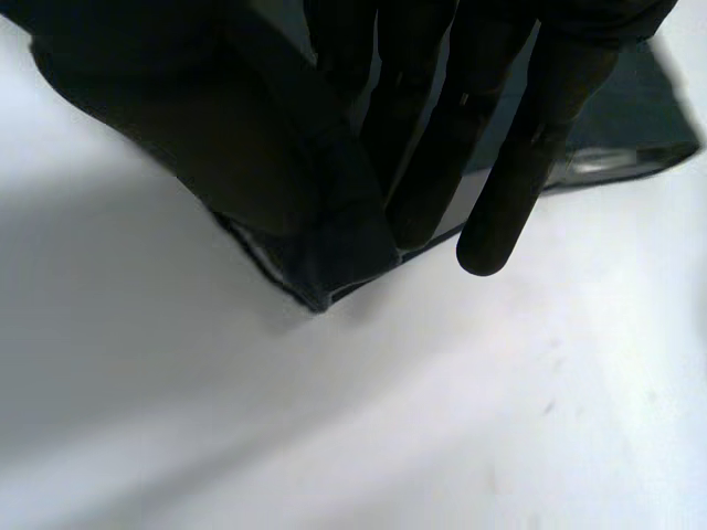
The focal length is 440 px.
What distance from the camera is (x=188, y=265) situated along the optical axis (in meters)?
0.161

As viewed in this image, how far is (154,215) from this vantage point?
159 millimetres

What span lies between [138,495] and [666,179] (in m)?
0.400

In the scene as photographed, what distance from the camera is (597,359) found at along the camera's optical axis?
258 mm

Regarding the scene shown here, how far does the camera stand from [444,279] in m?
0.216

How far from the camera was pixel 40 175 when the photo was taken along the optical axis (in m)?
0.145

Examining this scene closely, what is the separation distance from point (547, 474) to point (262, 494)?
0.494ft

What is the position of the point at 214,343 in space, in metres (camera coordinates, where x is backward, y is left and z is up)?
(-0.160, 0.050, -0.030)

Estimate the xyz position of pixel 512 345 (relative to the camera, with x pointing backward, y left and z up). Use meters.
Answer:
(-0.228, -0.085, -0.044)

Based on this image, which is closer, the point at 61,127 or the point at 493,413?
the point at 61,127

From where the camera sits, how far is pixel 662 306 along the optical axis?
0.989ft

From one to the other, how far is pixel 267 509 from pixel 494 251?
0.399 ft

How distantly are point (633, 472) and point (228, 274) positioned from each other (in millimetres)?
260

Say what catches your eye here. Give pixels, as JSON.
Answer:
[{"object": "cloth", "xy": [331, 265]}]

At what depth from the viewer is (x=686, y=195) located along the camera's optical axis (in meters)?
0.349

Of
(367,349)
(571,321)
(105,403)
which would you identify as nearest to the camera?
(105,403)

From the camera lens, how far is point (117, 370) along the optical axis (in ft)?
0.475

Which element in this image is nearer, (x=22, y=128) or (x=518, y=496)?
(x=22, y=128)
